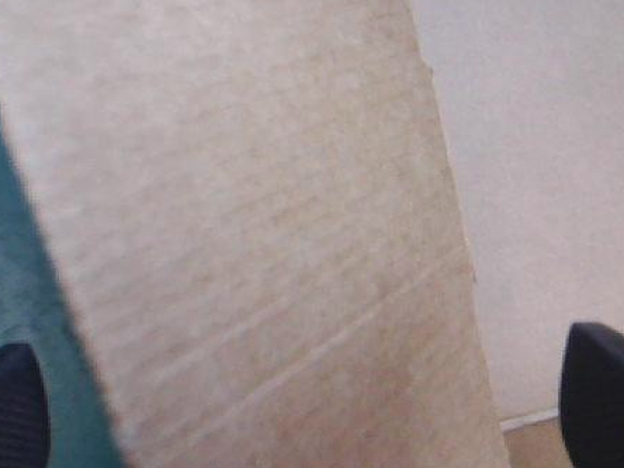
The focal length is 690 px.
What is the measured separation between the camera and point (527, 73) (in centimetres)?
20.5

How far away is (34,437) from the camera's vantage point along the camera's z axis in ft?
0.376

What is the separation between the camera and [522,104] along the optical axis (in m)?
0.207

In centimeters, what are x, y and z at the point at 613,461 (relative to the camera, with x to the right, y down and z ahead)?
(4.4, 3.3, 10.6)

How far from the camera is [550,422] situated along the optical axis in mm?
228

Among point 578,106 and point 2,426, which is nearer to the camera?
point 2,426

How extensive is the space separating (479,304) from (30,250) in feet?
0.456

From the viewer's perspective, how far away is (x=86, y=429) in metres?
0.218

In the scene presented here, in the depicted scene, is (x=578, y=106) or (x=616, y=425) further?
(x=578, y=106)

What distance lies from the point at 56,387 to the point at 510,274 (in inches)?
5.70

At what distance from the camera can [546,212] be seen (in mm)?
216

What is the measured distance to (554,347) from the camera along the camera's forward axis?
0.742 ft

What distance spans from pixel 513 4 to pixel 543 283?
0.085 metres

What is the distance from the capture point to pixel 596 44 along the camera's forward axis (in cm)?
20.5

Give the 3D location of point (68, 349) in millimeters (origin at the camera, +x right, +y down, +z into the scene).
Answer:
(-75, 35, 214)

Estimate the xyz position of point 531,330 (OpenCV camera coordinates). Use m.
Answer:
(0.069, 0.031, 0.224)

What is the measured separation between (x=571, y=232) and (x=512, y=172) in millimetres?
27

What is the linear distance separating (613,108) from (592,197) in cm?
2.7

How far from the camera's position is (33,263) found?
209mm
